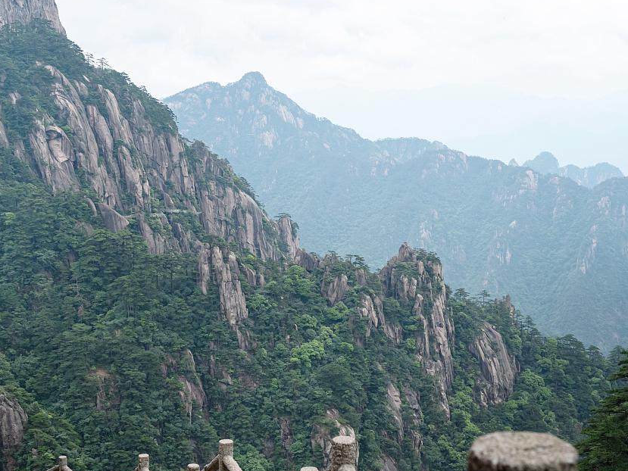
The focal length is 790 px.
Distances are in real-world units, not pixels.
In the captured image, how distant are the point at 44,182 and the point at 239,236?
18.6 metres

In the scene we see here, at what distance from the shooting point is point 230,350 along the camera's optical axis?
52.6 meters

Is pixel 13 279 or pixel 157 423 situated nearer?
pixel 157 423

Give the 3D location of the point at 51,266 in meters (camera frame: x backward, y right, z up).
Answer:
(-55.22, -17.97, -2.17)

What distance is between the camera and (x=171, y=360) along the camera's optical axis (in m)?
47.5

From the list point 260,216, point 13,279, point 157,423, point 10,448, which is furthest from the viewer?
point 260,216

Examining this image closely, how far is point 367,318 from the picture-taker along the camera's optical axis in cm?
5833

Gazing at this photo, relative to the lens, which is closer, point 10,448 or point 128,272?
point 10,448

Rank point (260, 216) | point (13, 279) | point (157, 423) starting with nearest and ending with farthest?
point (157, 423)
point (13, 279)
point (260, 216)

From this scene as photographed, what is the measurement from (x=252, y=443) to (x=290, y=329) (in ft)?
40.8

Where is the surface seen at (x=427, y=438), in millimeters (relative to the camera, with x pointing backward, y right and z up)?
(-53120, 7779, -13891)

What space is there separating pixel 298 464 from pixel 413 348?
1638 centimetres

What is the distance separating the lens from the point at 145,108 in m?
80.8

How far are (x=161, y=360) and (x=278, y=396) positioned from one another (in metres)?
8.19

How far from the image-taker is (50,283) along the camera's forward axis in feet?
176

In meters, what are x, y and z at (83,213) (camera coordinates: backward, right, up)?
(-61.99, -17.65, 1.64)

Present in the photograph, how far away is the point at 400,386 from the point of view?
5443cm

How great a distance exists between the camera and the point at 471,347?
6022 centimetres

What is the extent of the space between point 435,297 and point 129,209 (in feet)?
86.4

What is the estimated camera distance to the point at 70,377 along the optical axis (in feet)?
140

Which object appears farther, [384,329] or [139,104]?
[139,104]

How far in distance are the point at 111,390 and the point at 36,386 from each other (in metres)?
3.80

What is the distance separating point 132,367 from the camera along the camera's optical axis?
44518 mm
